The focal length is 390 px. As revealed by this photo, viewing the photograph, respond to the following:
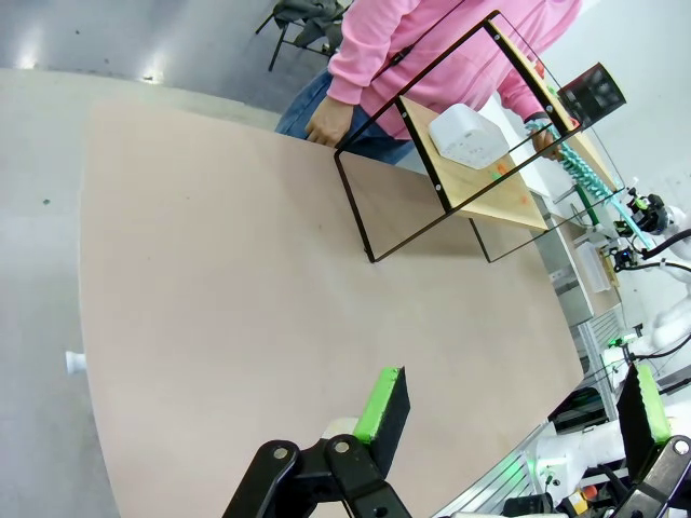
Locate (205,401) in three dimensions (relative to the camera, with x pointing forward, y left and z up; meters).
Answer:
(0.382, 0.158, -0.131)

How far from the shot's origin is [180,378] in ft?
1.213

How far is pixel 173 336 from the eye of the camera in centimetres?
38.8

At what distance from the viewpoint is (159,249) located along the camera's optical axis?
42.4 centimetres

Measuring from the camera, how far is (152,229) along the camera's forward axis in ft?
1.402

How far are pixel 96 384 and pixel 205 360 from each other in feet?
0.442

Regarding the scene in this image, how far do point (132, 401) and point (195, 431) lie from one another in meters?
0.074

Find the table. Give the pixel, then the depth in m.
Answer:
[217, 271], 0.487 m

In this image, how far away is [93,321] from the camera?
31.6cm

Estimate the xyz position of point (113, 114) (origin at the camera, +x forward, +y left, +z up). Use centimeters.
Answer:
(43.5, 33.1, 22.7)

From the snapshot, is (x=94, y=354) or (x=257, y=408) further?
(x=257, y=408)

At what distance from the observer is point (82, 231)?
34.3cm

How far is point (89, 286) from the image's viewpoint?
0.326 m

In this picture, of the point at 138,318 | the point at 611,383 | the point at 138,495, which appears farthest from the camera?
the point at 611,383

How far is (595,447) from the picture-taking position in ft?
2.577

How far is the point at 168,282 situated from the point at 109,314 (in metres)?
0.092

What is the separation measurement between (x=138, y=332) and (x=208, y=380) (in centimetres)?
9.4

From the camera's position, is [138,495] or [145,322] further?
[145,322]
